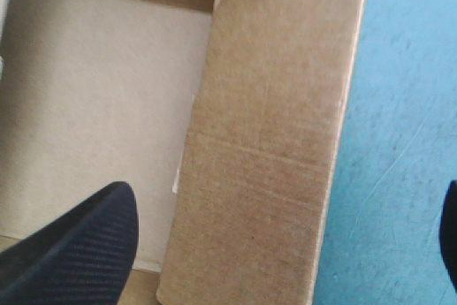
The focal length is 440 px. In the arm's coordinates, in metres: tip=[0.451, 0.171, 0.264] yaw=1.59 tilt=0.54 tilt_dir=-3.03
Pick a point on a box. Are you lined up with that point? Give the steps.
Box: at (144, 11)
Going straight down, the gripper lands at: (293, 197)
Error right in the image ≈ -0.113 m
Error up in the image ≈ 0.124 m
Image right, in the arm's axes = (cos(yaw), sin(yaw)) = (cos(1.59), sin(1.59)) = (-0.019, 1.000)
Image up, in the arm's axes = (-sin(yaw), cos(yaw)) = (-1.000, -0.019)
Move = error right * image right + error up * image up = -0.113 * (-0.019, 1.000) + 0.124 * (-1.000, -0.019) = (-0.122, -0.115) m
Target = tip + move = (0.451, 0.171) + (-0.122, -0.115) = (0.329, 0.056) m
Length of the move = sqrt((-0.122)^2 + (-0.115)^2) = 0.168 m
Lined up (within 0.02 m)? 0.168 >= 0.02, so no
